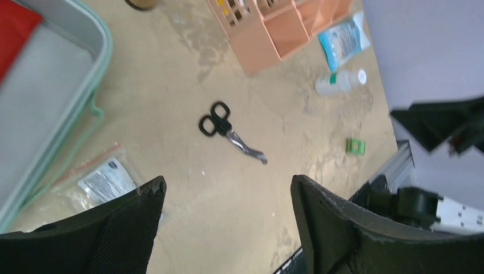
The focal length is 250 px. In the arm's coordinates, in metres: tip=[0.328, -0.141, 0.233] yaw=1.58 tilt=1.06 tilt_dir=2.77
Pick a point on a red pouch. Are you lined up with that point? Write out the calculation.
Red pouch: pixel (20, 19)
Where the gripper would land if lowered straight down: (147, 173)
Error right in the image ≈ -0.137 m
Error up in the image ≈ 0.154 m
Image right, in the arm's axes = (cos(yaw), sin(yaw)) = (cos(1.58), sin(1.58)) = (-0.009, 1.000)
Image up, in the arm's axes = (-sin(yaw), cos(yaw)) = (-1.000, -0.009)
Move = error right · image right + error up · image up = -0.137 · (-0.009, 1.000) + 0.154 · (-1.000, -0.009) = (-0.153, -0.138) m
New position = tip + move = (0.328, -0.141) + (-0.153, -0.138) = (0.175, -0.279) m
Distance to move = √((-0.153)² + (-0.138)²) = 0.206 m
Lined up (within 0.02 m)? 0.206 ≥ 0.02, so no
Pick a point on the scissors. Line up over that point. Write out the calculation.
Scissors: pixel (222, 127)
Where the gripper would land if lowered straight down: (147, 173)
Error right in the image ≈ 0.113 m
Error up in the image ≈ 0.073 m
Image right, in the arm's axes = (cos(yaw), sin(yaw)) = (cos(1.58), sin(1.58)) = (-0.009, 1.000)
Image up, in the arm's axes = (-sin(yaw), cos(yaw)) = (-1.000, -0.009)
Move = error right · image right + error up · image up = 0.113 · (-0.009, 1.000) + 0.073 · (-1.000, -0.009) = (-0.074, 0.112) m
New position = tip + move = (0.328, -0.141) + (-0.074, 0.112) = (0.254, -0.029) m
Distance to move = √((-0.074)² + 0.112²) = 0.134 m
Lined up to begin with (within 0.02 m)? 0.134 ≥ 0.02, so no
